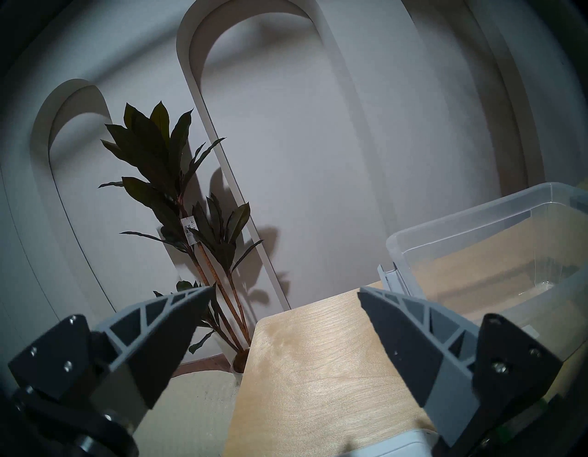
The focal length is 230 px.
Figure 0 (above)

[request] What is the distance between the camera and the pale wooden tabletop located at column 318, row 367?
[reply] ~34 cm
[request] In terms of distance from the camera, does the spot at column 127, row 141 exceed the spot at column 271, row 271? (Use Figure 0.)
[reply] nope
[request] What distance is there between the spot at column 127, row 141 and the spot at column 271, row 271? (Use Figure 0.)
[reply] ~102 cm
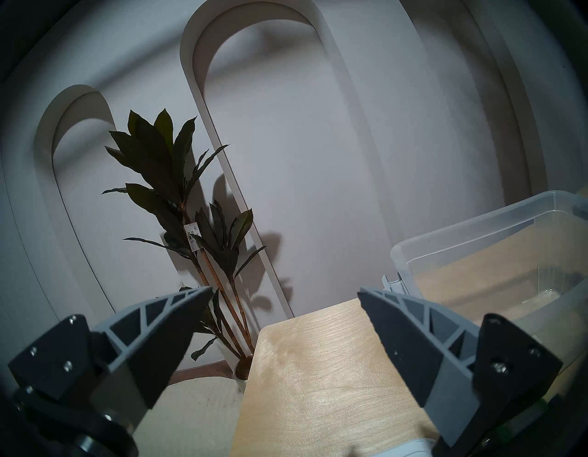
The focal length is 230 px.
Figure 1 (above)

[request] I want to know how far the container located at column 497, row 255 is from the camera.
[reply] ~41 cm
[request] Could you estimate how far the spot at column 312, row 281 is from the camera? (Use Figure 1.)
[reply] ~149 cm
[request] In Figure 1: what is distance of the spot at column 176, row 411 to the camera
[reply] ~124 cm
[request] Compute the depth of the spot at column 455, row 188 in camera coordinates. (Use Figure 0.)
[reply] ~121 cm
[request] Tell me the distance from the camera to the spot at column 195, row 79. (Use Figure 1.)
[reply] ~124 cm
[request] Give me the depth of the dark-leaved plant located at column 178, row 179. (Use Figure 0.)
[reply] ~98 cm
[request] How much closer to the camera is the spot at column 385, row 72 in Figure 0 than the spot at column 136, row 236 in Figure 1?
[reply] 32 cm
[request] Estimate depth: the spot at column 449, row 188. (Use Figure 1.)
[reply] ~120 cm
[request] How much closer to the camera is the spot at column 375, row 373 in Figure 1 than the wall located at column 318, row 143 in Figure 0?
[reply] 102 cm
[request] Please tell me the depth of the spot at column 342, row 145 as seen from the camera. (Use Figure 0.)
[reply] ~132 cm
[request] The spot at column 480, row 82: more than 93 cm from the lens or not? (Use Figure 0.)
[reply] yep
